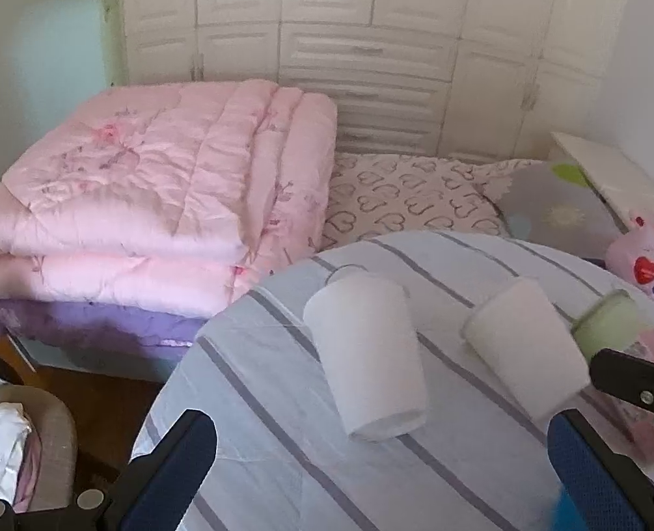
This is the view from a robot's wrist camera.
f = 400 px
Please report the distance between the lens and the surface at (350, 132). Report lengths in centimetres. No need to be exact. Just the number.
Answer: 185
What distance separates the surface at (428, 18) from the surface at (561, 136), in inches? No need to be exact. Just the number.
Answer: 30
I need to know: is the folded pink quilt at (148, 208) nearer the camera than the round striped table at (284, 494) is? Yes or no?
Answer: no
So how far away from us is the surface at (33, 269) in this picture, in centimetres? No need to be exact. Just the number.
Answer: 70
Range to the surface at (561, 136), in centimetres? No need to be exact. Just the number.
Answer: 138
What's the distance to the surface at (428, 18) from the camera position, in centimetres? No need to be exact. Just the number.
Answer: 146
